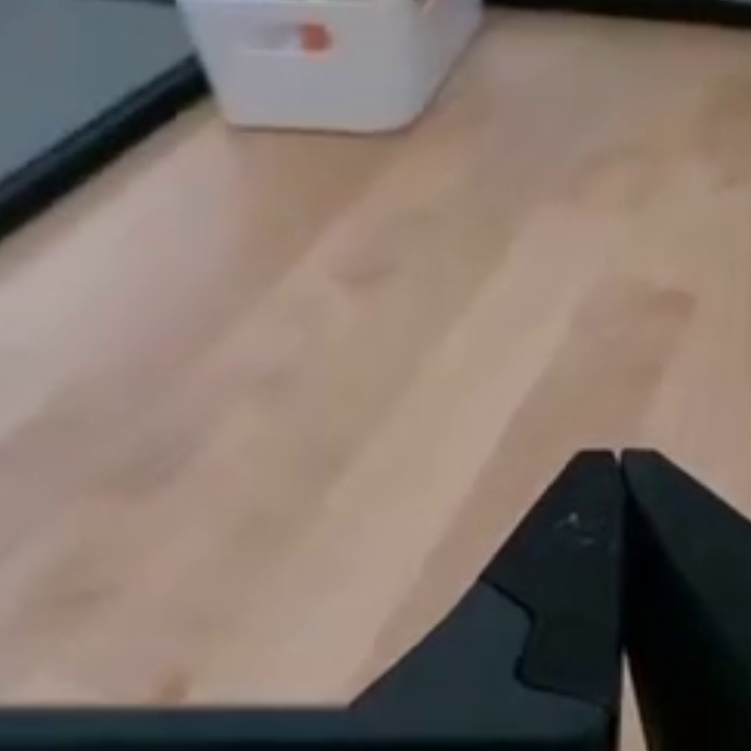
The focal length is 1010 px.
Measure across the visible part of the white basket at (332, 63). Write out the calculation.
Actual size ≈ 19.1 cm
Edges: (183, 10), (480, 10)
Size in the image = 480 - 183 = 297 px
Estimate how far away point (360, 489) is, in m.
0.369
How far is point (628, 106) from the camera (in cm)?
59.4
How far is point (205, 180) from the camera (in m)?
0.557
